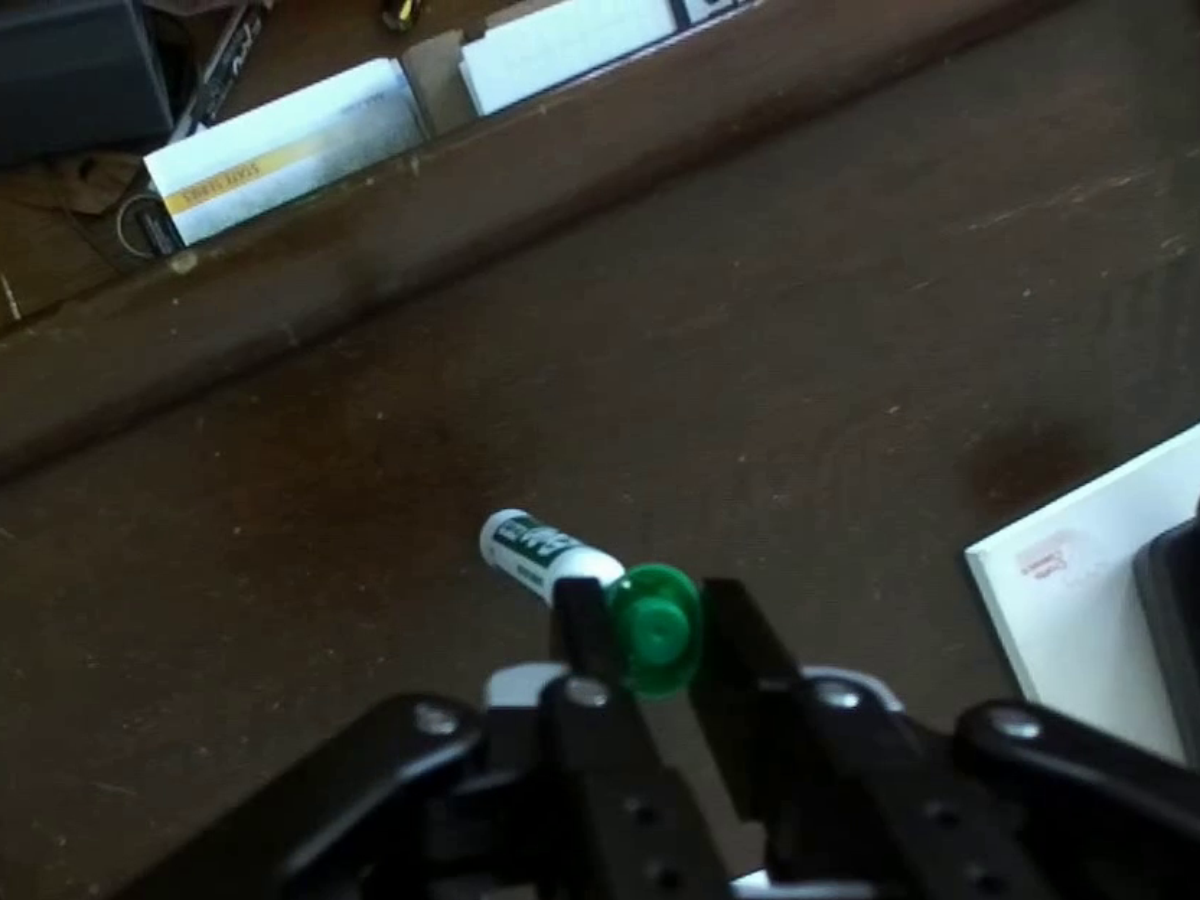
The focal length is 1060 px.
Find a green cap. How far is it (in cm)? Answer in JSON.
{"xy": [655, 631], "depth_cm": 16.0}
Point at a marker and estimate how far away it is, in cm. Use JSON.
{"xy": [532, 553], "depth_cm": 26.6}
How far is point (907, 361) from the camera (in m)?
0.318
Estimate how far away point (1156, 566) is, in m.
0.306
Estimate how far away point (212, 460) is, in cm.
29.6
